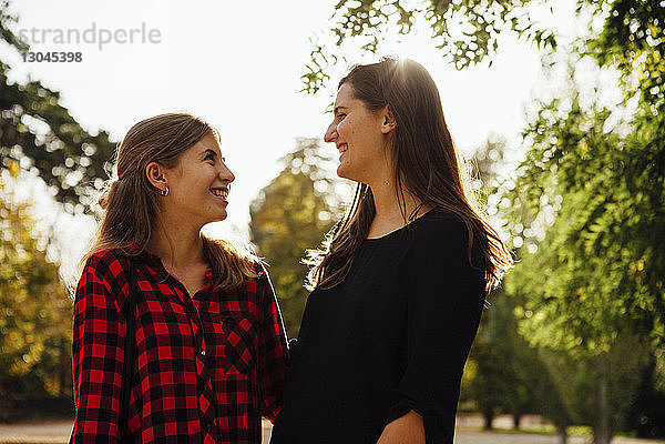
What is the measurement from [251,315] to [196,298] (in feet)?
0.72

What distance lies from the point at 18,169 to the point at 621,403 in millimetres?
17722

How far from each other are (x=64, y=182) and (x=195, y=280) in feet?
53.1

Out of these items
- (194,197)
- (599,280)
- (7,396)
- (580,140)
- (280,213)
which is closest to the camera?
(194,197)

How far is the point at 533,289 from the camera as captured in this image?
1894cm

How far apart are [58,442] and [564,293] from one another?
1476cm

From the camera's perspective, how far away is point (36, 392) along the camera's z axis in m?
30.2

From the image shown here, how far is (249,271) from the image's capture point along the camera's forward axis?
309 cm

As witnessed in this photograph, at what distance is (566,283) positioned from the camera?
8.43 m

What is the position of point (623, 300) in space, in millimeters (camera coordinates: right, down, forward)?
(2386, 641, 6754)

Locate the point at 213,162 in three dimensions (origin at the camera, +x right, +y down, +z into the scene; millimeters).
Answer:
(-440, -219, 3041)

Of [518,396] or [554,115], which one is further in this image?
[518,396]

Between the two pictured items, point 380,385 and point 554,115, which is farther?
point 554,115

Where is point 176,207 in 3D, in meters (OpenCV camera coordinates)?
(-0.56, -0.05, 2.99)

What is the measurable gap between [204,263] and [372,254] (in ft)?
2.42

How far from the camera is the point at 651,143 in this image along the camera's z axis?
5730 mm

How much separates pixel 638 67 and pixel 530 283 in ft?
43.8

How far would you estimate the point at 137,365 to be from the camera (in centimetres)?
268

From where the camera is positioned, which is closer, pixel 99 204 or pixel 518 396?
pixel 99 204

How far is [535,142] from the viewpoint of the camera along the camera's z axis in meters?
5.86

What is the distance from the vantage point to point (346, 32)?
14.2 ft

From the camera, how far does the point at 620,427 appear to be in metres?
28.4

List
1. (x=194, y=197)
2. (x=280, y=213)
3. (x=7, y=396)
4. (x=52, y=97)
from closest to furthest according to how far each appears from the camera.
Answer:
1. (x=194, y=197)
2. (x=52, y=97)
3. (x=280, y=213)
4. (x=7, y=396)
